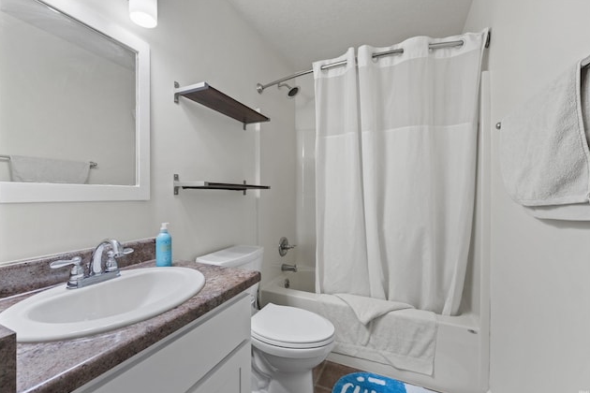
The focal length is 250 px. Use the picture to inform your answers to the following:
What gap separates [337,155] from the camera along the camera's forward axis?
1.84 metres

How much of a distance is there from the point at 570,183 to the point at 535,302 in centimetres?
48

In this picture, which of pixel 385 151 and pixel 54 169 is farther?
pixel 385 151

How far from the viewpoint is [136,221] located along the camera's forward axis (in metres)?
1.05

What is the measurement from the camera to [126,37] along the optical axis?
1.02 meters

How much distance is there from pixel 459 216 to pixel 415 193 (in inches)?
11.1

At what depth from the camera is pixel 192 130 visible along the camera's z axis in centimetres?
135

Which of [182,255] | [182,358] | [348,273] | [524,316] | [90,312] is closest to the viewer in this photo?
[182,358]

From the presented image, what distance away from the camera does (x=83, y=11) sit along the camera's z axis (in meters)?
0.89

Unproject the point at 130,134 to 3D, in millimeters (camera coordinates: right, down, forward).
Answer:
(-687, -260, 1044)

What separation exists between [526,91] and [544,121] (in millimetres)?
318

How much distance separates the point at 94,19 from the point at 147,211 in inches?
29.3

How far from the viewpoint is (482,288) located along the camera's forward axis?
1.34 m

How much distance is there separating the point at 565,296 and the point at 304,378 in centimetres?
110

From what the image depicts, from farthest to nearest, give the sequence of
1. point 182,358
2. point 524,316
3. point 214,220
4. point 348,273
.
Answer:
point 348,273 > point 214,220 > point 524,316 > point 182,358

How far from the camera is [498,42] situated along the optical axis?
1.27 metres

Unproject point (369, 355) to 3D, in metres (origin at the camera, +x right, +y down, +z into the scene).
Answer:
(0.47, 1.01, 1.59)

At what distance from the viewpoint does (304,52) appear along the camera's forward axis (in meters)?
2.27

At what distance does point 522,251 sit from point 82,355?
54.4 inches

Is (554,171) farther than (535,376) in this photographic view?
No

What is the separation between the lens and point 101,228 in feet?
3.05

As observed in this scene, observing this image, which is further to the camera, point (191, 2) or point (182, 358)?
point (191, 2)

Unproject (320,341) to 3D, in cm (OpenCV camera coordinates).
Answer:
(12, 68, 117)
